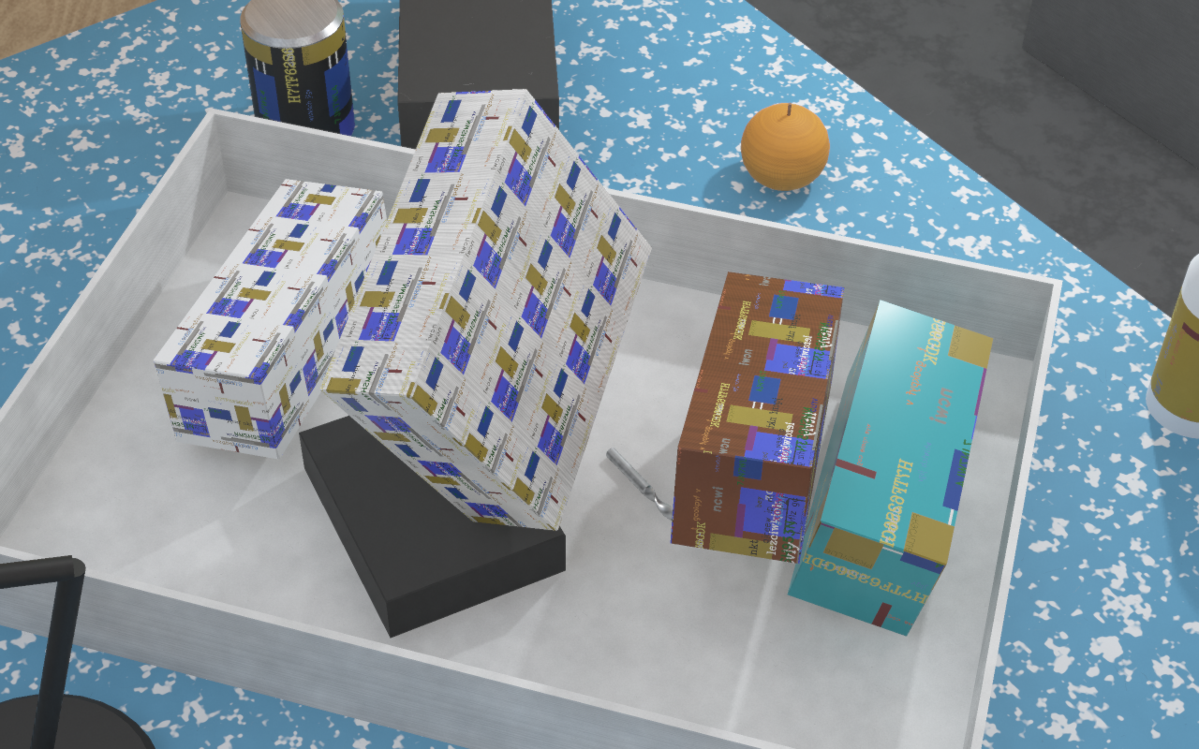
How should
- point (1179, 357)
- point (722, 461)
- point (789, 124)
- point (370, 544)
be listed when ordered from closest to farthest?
point (722, 461)
point (370, 544)
point (1179, 357)
point (789, 124)

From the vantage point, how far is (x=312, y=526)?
3.774ft

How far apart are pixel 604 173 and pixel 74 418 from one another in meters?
0.43

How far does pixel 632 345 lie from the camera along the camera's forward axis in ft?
4.14

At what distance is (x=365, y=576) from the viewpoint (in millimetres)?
1101

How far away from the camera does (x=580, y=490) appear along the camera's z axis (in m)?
1.17

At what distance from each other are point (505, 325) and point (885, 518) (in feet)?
0.80

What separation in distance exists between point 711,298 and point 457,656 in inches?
13.47

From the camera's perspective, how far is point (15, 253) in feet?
4.33

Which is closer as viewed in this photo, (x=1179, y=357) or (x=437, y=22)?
(x=1179, y=357)

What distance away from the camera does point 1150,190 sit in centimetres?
245.3

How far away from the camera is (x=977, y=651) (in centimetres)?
109.3

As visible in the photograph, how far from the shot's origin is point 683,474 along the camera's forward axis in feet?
3.35

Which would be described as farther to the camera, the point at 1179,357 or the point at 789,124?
the point at 789,124

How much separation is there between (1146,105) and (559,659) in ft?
5.57

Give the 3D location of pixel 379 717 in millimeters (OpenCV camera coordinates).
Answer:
(-124, 194, 1050)

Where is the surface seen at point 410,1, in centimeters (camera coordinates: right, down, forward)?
(-14.1, -27.9, 139.1)

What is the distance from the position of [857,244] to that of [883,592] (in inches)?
10.29

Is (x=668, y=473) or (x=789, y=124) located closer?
(x=668, y=473)

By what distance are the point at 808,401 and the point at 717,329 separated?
0.09 metres

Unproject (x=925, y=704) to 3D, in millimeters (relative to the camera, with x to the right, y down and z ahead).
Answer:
(187, 189, 1067)

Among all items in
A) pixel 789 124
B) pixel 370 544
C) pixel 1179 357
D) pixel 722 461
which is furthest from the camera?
pixel 789 124

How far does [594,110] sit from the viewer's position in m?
1.44
